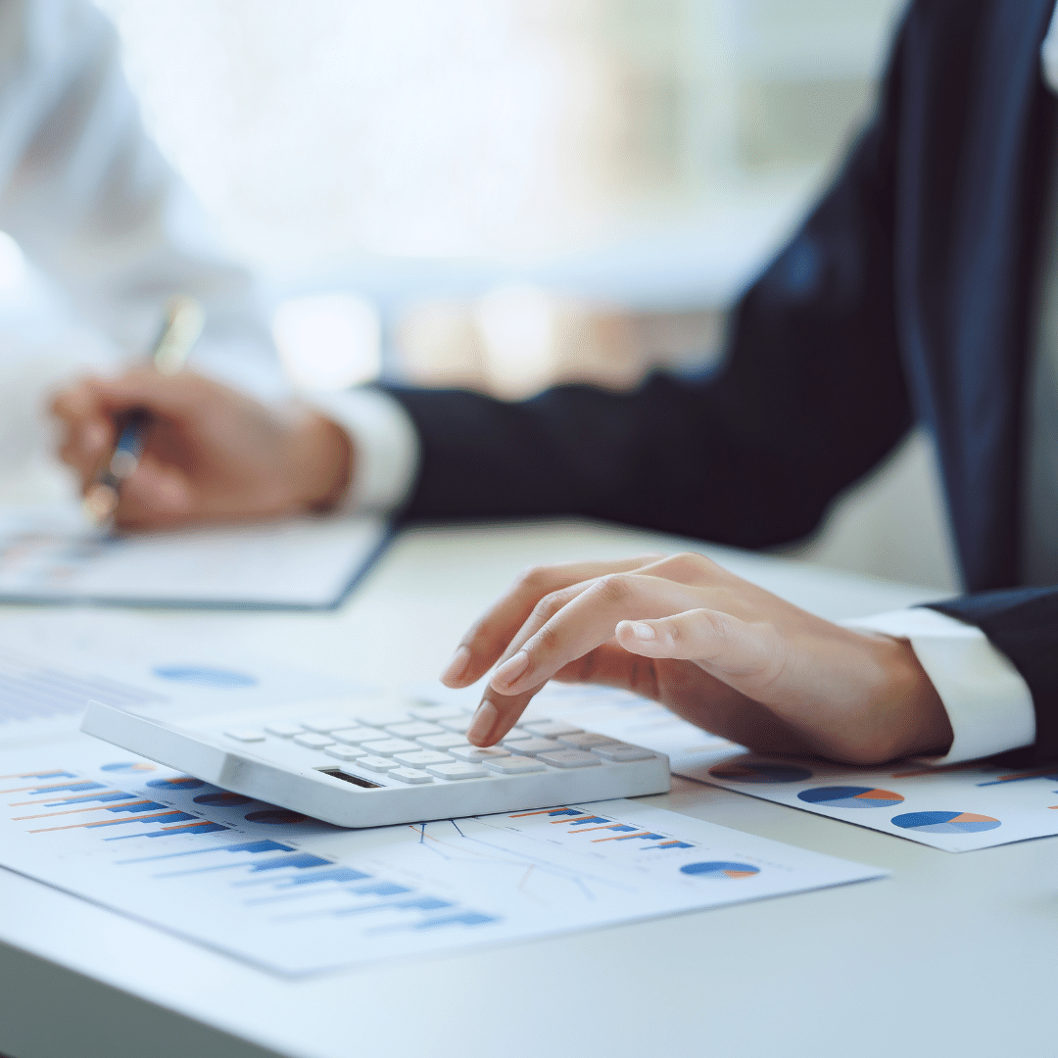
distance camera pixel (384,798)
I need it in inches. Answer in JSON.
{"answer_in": 20.3}
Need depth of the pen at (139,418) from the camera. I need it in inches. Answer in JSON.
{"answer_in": 42.2}
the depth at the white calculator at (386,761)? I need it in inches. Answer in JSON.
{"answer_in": 21.3}
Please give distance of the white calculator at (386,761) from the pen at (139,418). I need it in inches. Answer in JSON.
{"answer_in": 22.6}
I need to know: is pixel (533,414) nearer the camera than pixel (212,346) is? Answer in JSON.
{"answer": true}
